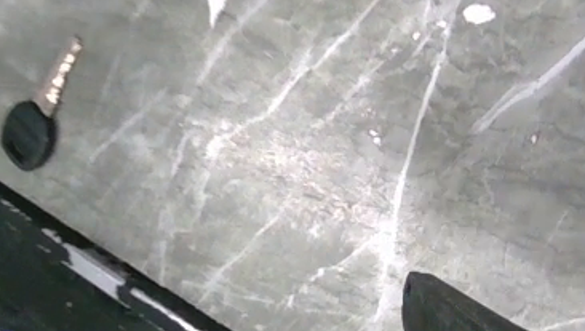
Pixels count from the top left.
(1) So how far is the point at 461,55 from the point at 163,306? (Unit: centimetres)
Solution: I get 14.7 centimetres.
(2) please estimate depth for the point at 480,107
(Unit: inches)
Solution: It's 8.1 inches away.
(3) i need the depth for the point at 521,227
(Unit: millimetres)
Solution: The camera is 204 millimetres from the point at 521,227.
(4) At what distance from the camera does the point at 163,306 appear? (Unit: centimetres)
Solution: Roughly 27.0 centimetres.
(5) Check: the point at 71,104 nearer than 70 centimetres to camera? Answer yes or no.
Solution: Yes.
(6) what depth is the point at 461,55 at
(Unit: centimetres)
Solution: Its depth is about 20.6 centimetres.
